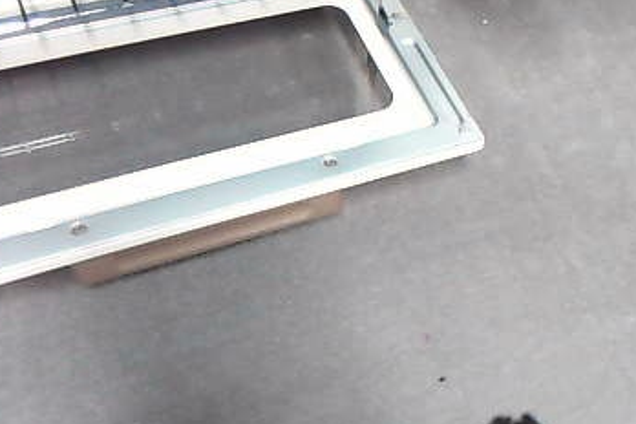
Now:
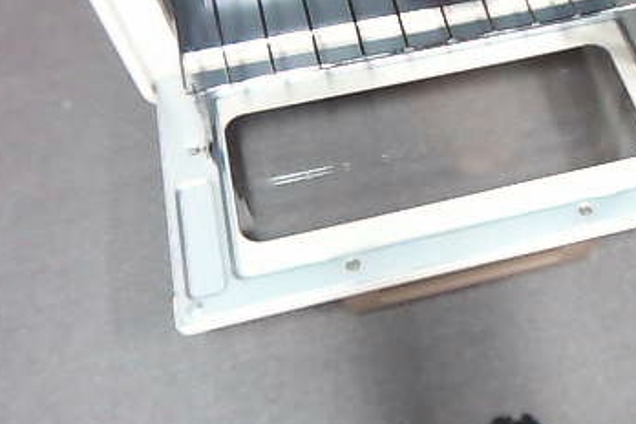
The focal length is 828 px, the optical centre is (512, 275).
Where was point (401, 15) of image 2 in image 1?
out of view
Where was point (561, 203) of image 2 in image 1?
[306, 157]
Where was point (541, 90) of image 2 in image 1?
[284, 54]
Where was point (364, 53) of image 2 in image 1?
[79, 16]
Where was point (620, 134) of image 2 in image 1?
[363, 90]
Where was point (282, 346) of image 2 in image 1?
[7, 327]
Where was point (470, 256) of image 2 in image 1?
[211, 213]
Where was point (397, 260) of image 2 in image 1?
[130, 222]
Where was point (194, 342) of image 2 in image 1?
out of view
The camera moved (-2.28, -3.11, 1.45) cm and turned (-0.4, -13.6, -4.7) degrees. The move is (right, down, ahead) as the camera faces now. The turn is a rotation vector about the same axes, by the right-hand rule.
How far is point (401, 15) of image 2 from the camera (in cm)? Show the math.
Match in image 1: out of view, so can't triangulate
Estimated depth ≈ 48.1 cm
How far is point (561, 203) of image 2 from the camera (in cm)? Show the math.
Match in image 1: (306, 157)
Lens distortion: small
With the camera's turn undone = (306, 157) rotated by (0.4, 13.6, 4.7) degrees = (517, 146)
Disparity in y = 146 − 203 = -57 px
Pixels from centre = 146 − 275 = -129 px
Depth = (focal length × move down − pixels from centre × move ahead) ÷ disparity = (828 × (-3.11) − (-129) × 1.45) ÷ (-57) = (-2575.08 − (-187.05)) ÷ (-57) = -2388.03 ÷ (-57) = 41.9 cm
